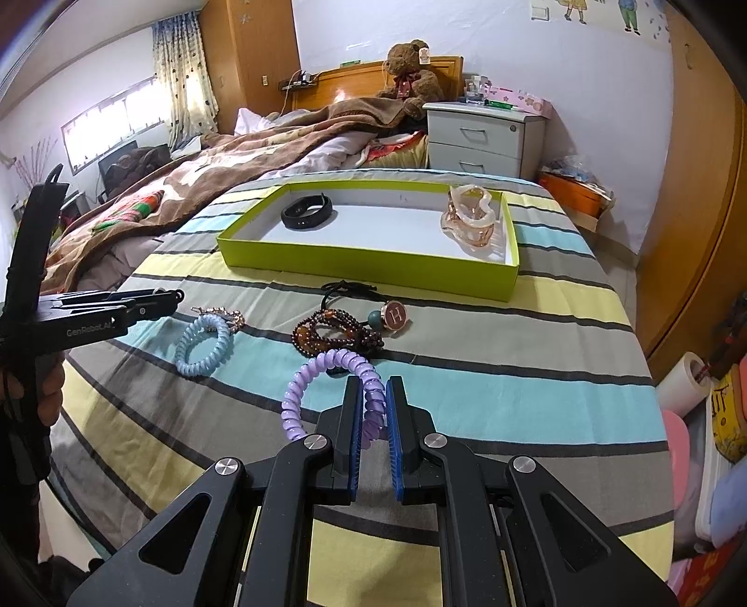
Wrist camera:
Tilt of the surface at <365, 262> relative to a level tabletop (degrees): 88
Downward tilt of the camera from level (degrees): 43
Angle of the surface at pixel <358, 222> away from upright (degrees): 89
